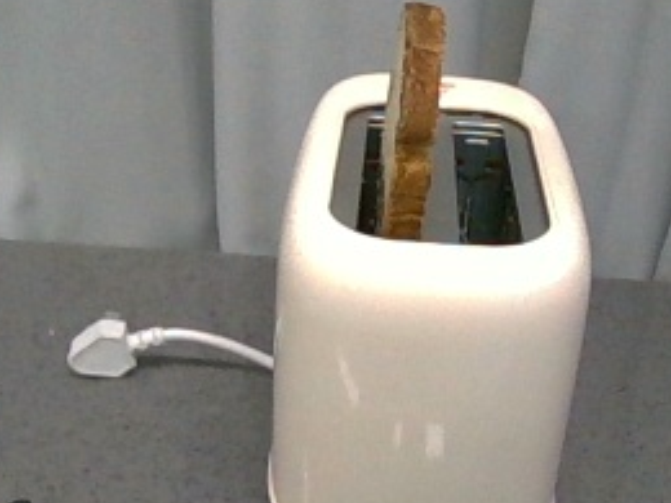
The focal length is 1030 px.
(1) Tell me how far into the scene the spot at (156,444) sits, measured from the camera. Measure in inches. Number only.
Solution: 21.3
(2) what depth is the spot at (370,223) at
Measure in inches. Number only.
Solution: 17.6
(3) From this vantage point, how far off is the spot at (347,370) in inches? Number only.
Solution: 16.1
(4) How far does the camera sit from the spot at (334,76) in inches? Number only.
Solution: 26.4
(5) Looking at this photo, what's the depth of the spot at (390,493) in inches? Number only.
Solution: 17.0
